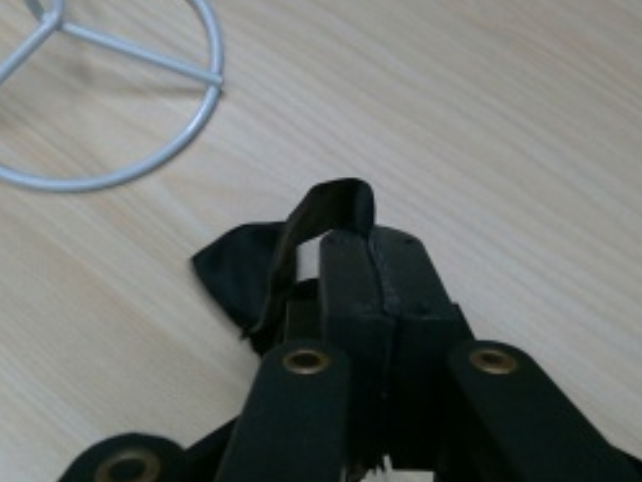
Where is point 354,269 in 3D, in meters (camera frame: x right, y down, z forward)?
(0.006, 0.005, 0.099)

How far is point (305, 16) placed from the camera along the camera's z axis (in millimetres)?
289

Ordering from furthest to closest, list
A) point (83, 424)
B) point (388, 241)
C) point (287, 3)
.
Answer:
point (287, 3) → point (83, 424) → point (388, 241)

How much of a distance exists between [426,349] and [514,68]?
0.250 m

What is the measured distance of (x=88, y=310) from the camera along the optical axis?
0.230 meters

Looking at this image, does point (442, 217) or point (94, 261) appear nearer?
point (94, 261)

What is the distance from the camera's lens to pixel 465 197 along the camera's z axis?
10.46 inches

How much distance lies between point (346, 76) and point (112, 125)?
0.116 m

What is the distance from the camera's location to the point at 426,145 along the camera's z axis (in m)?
0.272

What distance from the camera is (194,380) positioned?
0.225 m

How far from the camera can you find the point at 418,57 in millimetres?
288

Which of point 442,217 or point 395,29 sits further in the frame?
point 395,29

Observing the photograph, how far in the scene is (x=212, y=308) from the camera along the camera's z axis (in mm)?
236

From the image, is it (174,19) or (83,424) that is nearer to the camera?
(83,424)

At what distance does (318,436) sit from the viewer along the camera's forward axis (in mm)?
61

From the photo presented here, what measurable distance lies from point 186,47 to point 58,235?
0.364 feet

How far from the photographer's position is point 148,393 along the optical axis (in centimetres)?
22.2

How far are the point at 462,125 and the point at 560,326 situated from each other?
0.106 metres

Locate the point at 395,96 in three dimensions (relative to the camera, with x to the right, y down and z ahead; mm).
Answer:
(37, -72, 279)

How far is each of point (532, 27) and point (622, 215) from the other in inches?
4.43

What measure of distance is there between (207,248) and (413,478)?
125 mm

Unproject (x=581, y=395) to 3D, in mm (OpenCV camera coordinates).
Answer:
(112, 66, 240)

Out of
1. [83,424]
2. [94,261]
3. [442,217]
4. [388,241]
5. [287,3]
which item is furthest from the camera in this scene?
[287,3]
